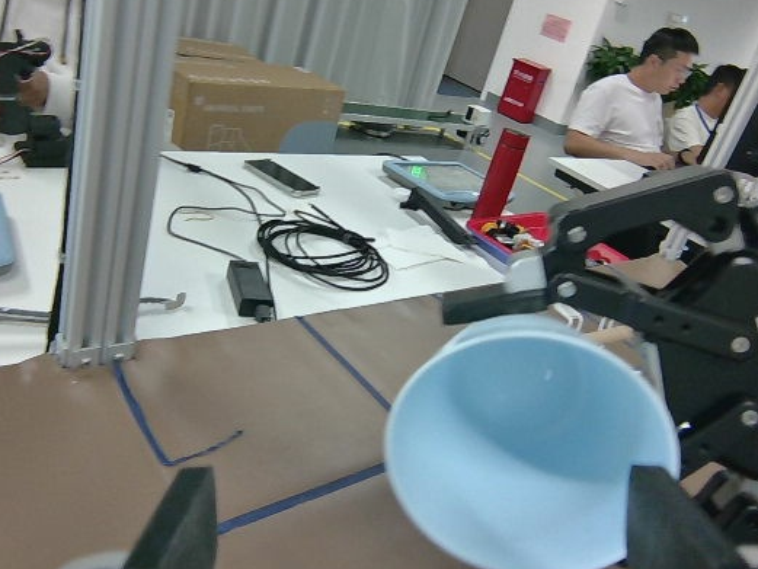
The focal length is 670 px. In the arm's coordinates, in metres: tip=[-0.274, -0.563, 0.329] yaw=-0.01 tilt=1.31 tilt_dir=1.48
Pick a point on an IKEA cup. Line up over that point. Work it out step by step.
IKEA cup: at (520, 430)
Spot straight below the gripper: below the picture
Error right in the picture ≈ 0.048 m
Error up in the picture ≈ 0.072 m
Picture right, in the arm's axes = (cos(yaw), sin(yaw)) = (cos(-0.01), sin(-0.01)) = (1.000, -0.010)
Picture up, in the arm's axes = (-sin(yaw), cos(yaw)) = (0.010, 1.000)
Move = error right × picture right + error up × picture up = 0.048 × (1.000, -0.010) + 0.072 × (0.010, 1.000) = (0.049, 0.072) m
New position = tip + move = (-0.274, -0.563) + (0.049, 0.072) = (-0.225, -0.491) m
Distance to move = √(0.049² + 0.072²) = 0.087 m
Lined up to begin with (within 0.02 m)? 0.087 ≥ 0.02, so no
